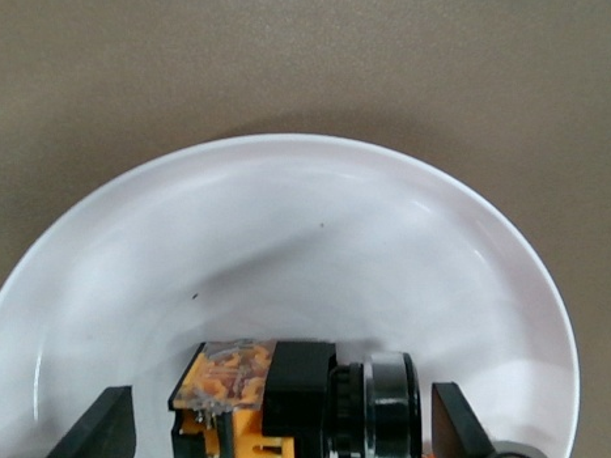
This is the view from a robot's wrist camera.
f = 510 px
If you measured straight from the spot at x=115, y=242 to the spot at x=7, y=456 with a ruler, what would you get?
about 74 mm
If I'm looking through this camera, how far away is the spot at x=17, y=384?
about 156 mm
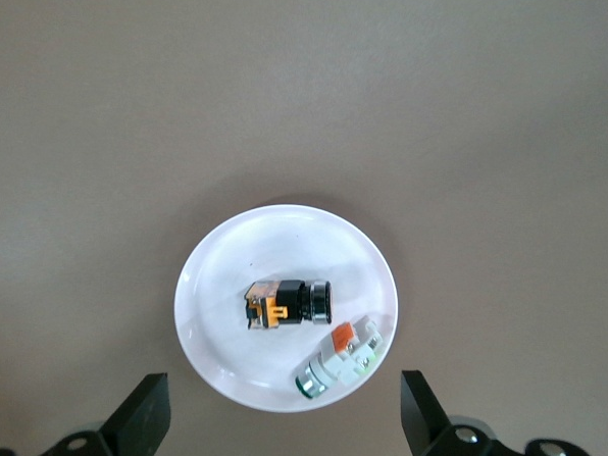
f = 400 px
If you measured straight from the spot at x=438, y=190 to the spot at x=503, y=251 with a ruler, what would you get?
about 82 mm
If I'm looking through this camera, how far away is the spot at x=438, y=190?
about 327 mm
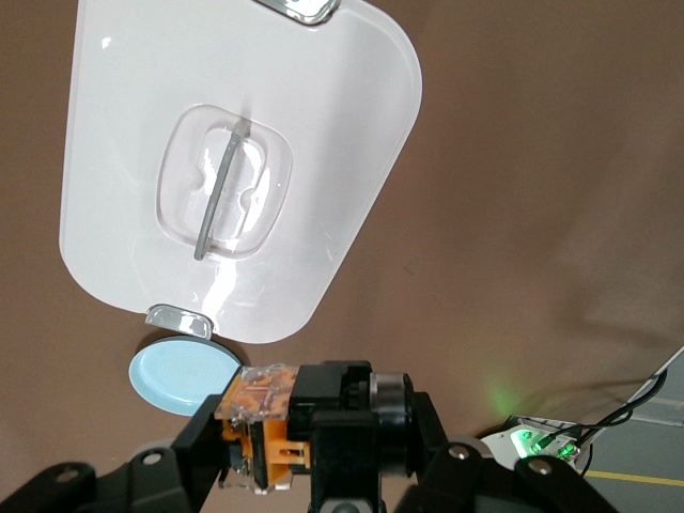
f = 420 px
If you measured straight from the spot at x=522, y=128 to the spot at x=189, y=262 with a ruler, what would you get?
about 390 mm
If I'm looking through this camera, how far away is the spot at x=522, y=128?
about 473 mm
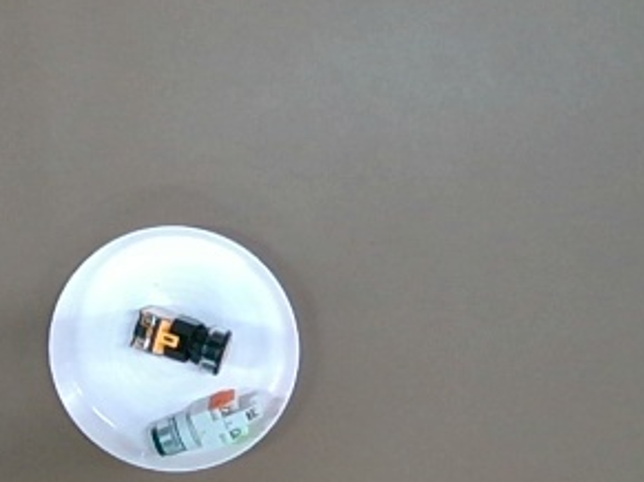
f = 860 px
If you measured straight from the spot at x=58, y=259 to the spot at x=120, y=385 with a ruler, what would you get?
about 106 mm
If I'm looking through this camera, how far away is the spot at x=1, y=63?
about 612 mm
